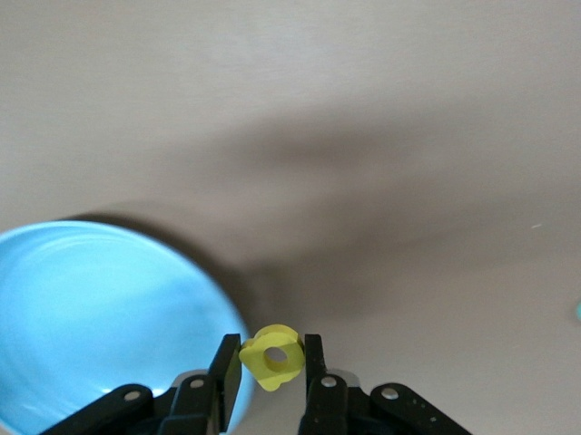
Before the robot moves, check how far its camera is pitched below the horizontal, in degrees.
Approx. 71°
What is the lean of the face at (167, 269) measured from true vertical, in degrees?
Approx. 73°
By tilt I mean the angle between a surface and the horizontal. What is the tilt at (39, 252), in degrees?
Approx. 21°
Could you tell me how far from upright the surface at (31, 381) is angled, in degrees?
Approx. 73°
